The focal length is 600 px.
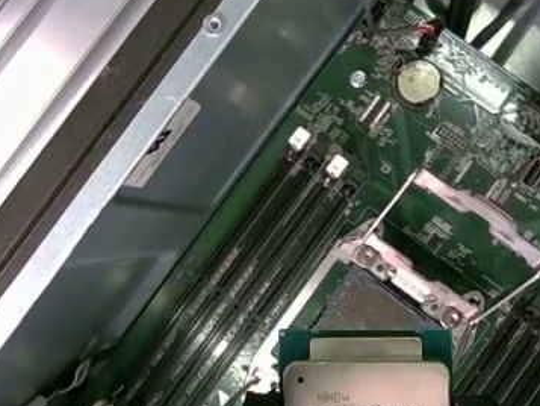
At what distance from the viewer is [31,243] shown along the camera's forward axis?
5.30 inches

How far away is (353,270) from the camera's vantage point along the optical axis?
27.0 cm

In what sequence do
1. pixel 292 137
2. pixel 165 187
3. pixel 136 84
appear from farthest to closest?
pixel 292 137, pixel 165 187, pixel 136 84

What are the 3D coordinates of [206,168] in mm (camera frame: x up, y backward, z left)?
(13, -227, 23)

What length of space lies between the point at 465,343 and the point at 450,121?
10.0 cm

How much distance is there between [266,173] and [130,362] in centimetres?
10.7

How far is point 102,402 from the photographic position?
27.0 cm

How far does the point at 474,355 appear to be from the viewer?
10.37 inches

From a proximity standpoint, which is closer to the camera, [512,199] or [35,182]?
[35,182]

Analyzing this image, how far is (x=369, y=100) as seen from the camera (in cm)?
27.5

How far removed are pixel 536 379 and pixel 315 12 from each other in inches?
7.22

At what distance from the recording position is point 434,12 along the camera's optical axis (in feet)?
0.942

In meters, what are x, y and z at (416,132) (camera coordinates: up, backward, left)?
(0.033, -0.272, -0.068)

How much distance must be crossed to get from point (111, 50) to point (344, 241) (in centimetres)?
15.5

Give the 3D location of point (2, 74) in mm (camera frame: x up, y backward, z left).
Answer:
(67, -321, 138)

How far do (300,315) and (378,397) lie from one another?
4.99 inches

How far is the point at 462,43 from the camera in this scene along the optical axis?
27.0 cm

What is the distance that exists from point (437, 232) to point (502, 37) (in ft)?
0.341

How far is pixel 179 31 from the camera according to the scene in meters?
0.133

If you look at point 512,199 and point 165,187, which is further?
point 512,199

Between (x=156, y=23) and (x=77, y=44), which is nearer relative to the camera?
(x=156, y=23)

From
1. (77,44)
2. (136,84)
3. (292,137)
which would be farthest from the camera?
(77,44)

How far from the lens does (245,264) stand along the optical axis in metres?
0.278
